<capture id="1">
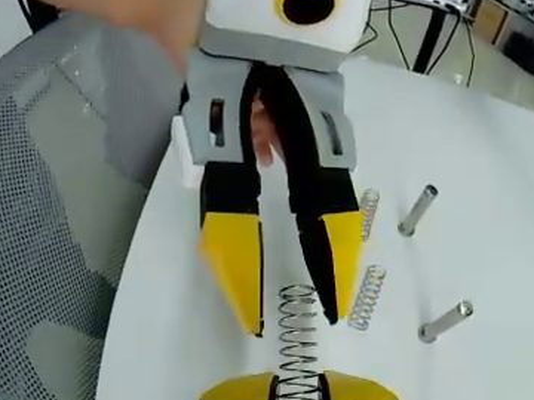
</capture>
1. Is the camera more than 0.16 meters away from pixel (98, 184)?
Yes.
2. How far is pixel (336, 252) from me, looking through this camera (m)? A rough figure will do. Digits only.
0.13
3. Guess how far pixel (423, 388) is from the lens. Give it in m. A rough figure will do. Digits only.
0.18
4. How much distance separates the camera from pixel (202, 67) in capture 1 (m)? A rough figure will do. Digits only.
0.14
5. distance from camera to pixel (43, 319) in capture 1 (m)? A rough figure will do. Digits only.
0.18
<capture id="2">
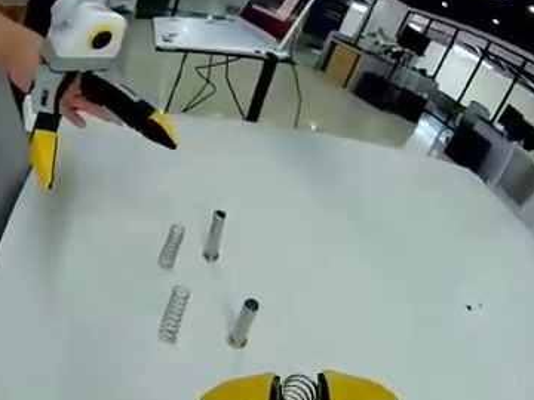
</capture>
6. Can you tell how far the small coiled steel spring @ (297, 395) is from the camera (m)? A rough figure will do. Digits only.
0.11
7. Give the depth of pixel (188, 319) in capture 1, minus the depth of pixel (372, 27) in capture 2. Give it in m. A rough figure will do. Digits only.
-4.70
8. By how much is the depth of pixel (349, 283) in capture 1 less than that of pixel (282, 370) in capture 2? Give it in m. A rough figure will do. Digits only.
0.11
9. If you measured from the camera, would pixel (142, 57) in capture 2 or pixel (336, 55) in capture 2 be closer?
pixel (142, 57) in capture 2
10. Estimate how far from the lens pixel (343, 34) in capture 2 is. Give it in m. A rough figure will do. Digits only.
4.75
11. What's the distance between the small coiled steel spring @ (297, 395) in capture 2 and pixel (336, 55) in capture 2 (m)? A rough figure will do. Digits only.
5.11
